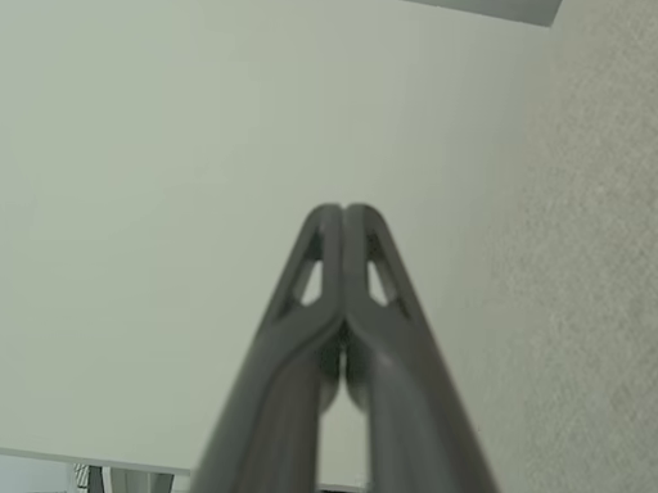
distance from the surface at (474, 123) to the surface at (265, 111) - 25.7cm
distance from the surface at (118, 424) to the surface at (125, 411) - 4.6cm
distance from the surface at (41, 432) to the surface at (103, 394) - 19.3cm
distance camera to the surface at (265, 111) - 75.9cm
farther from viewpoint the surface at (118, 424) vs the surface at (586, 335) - The surface at (118, 424)
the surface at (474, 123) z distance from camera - 75.3cm
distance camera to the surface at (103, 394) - 115.6cm
